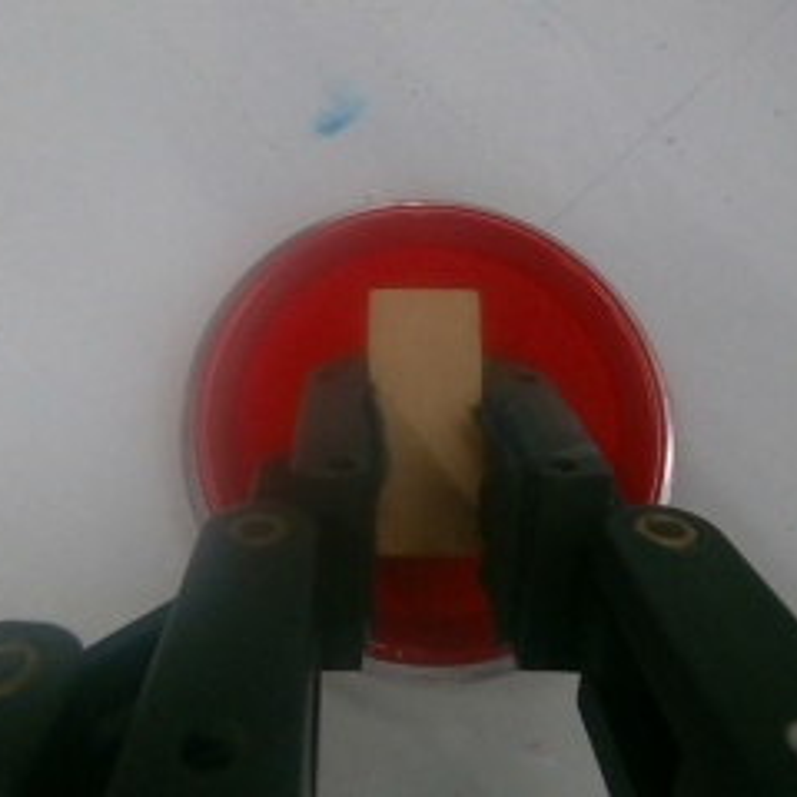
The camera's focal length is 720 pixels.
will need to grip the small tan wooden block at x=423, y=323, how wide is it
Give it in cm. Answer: 1.1 cm
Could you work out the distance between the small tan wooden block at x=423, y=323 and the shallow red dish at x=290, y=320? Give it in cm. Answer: 3.5 cm
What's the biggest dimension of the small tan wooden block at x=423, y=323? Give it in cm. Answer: 3.4 cm
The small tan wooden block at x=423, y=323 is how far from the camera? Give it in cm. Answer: 9.4 cm
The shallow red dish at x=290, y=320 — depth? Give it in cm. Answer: 12.3 cm
